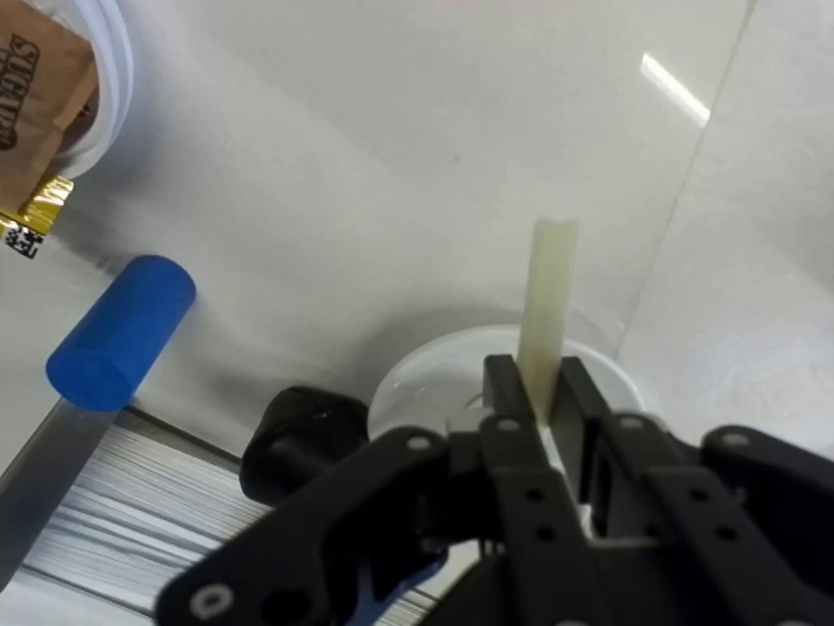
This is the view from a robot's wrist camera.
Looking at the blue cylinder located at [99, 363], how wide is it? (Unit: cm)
2.9
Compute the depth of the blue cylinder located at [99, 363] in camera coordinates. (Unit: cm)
22.0
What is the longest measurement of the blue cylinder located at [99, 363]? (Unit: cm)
6.8
